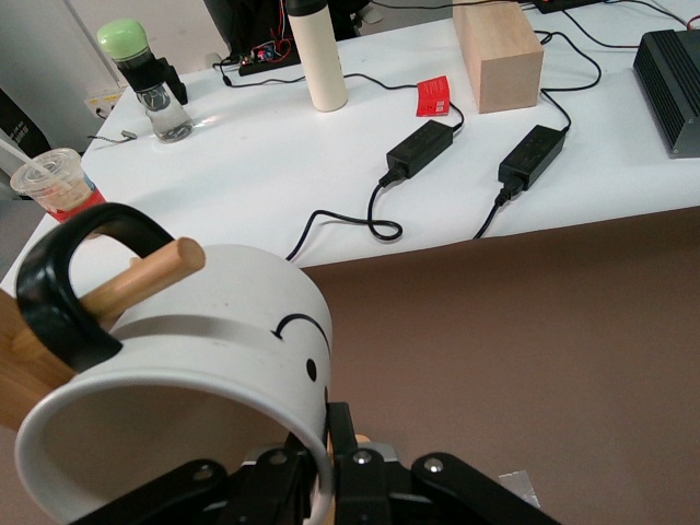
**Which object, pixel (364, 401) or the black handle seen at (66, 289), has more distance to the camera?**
Pixel (364, 401)

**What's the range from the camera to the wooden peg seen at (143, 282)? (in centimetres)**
About 10.9 centimetres

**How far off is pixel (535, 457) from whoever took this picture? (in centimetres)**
About 36.4 centimetres

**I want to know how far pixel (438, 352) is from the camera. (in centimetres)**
About 44.3 centimetres

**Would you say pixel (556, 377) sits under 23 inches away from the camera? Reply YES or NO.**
YES

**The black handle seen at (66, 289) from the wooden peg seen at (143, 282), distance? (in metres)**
About 0.020 metres

